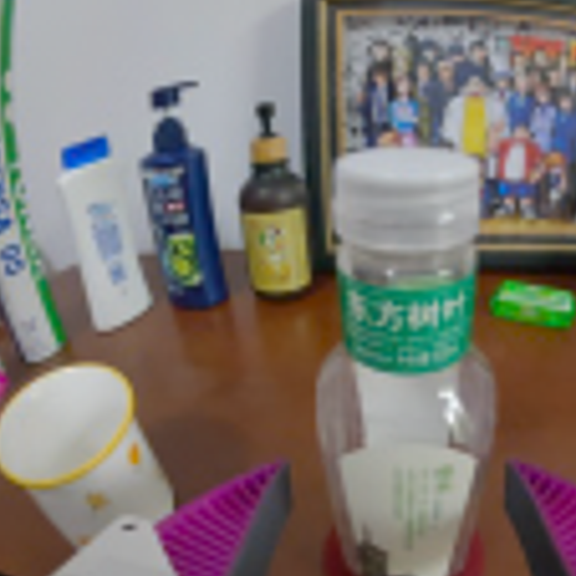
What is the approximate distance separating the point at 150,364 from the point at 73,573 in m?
0.343

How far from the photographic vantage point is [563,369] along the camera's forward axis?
315 millimetres

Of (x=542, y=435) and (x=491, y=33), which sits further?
(x=491, y=33)

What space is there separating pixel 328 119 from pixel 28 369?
17.03 inches

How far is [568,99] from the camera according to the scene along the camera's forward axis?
40.1 cm

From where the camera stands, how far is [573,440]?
0.248m

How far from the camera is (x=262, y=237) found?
0.441 m

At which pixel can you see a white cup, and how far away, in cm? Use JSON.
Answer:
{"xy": [73, 451], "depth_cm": 25.8}

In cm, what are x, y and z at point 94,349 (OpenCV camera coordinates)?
(-21.3, 6.2, 44.5)

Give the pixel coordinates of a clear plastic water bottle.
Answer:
(405, 384)

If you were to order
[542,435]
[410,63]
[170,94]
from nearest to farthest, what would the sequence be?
[542,435] < [170,94] < [410,63]

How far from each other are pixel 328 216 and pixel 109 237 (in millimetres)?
245

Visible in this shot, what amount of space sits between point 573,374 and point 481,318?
4.47 inches

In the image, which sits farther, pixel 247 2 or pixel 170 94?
pixel 247 2

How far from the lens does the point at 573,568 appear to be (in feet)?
0.220

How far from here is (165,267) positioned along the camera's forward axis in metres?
0.474

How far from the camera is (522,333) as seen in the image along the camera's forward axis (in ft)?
1.207

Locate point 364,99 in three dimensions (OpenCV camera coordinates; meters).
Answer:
(0.076, -0.211, 0.462)

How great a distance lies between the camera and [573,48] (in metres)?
0.381
